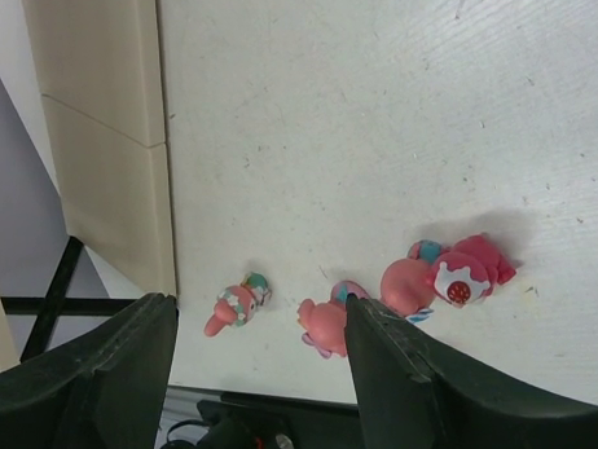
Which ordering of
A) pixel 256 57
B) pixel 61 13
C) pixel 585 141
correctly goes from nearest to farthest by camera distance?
pixel 585 141
pixel 256 57
pixel 61 13

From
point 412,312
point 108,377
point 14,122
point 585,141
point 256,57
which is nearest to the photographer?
point 108,377

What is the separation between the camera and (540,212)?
324mm

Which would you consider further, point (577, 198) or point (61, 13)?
point (61, 13)

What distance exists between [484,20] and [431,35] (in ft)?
0.111

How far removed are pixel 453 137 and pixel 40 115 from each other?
25.22 inches

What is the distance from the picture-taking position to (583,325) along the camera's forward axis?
0.337 m

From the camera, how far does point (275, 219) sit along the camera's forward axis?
48.7 cm

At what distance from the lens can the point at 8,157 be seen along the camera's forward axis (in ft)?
2.656

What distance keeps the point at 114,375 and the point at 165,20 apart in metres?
0.470

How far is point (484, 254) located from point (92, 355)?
0.994 feet

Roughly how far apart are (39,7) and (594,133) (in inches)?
22.69

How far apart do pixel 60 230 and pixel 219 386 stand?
15.74 inches

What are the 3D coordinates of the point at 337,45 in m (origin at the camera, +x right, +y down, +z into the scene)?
(0.028, -0.130, 0.365)

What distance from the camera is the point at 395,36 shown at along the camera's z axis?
335mm

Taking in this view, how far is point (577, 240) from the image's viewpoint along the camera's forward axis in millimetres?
317

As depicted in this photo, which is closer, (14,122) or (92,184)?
(92,184)

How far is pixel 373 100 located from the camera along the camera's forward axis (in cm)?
36.5

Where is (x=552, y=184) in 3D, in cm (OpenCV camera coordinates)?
(15.0, -2.4, 31.2)

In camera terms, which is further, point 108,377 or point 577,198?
point 577,198

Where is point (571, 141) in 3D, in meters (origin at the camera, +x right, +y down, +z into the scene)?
(0.154, -0.047, 0.295)

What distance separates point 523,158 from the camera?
0.316 metres

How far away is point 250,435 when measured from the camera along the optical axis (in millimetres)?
666
